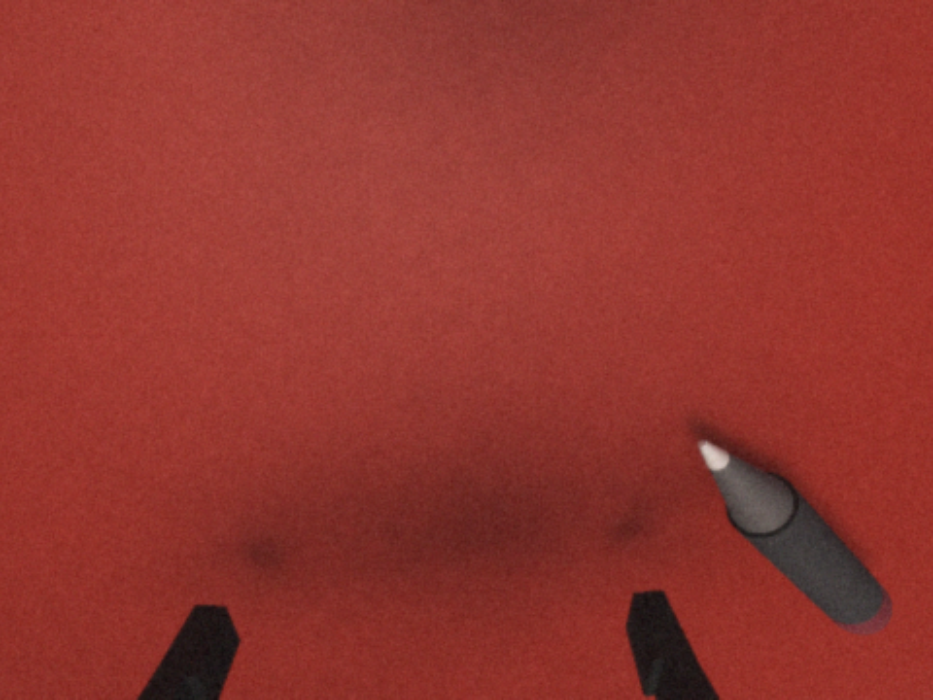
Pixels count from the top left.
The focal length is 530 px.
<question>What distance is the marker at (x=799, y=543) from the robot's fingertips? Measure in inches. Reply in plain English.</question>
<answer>Straight-line range from the fingertips to the marker at (x=799, y=543): 3.3 inches.</answer>
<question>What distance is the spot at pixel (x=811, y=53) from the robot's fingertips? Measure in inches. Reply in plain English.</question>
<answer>Straight-line range from the fingertips to the spot at pixel (x=811, y=53): 5.1 inches.</answer>
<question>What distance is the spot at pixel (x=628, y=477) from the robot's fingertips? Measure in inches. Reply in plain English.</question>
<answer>Straight-line range from the fingertips to the spot at pixel (x=628, y=477): 2.2 inches.</answer>
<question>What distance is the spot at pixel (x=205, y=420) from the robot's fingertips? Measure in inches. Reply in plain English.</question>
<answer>Straight-line range from the fingertips to the spot at pixel (x=205, y=420): 2.6 inches.</answer>
